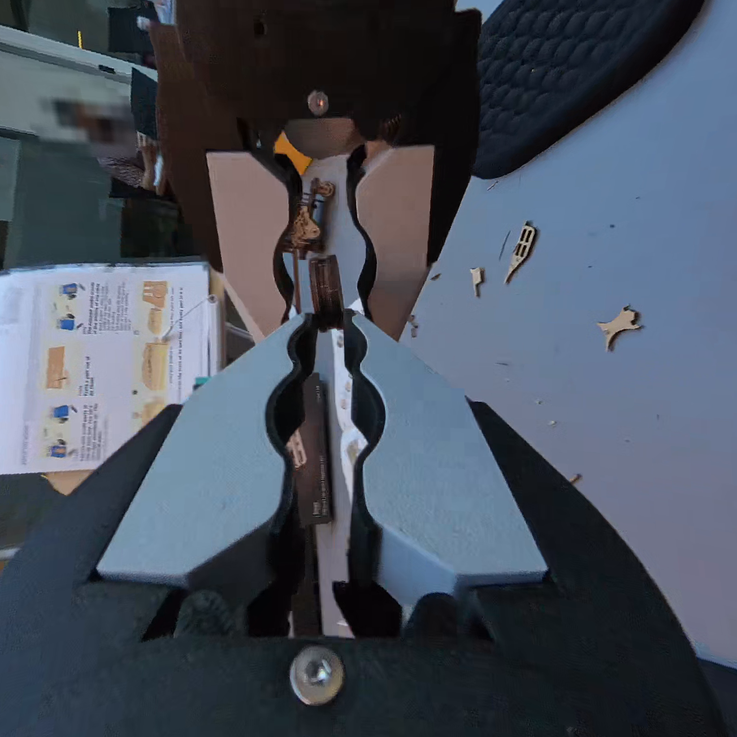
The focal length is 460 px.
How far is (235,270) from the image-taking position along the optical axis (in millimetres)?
155

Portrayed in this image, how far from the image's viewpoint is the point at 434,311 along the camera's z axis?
0.441 meters

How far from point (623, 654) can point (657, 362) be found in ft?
0.841

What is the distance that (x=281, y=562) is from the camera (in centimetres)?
7.5

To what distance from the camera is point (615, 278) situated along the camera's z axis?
296 mm

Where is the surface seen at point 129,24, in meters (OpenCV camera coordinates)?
(-1.660, -2.369, 2.927)

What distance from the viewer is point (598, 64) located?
28.5 centimetres

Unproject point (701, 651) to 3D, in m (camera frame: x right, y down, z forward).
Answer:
(0.170, 0.146, 0.256)

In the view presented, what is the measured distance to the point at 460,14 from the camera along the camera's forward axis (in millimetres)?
124

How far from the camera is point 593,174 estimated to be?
309 mm

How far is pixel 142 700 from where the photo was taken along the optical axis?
0.155ft

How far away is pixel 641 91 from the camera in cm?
28.3

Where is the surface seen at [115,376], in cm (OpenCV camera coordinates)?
(-35.8, 0.9, 60.8)
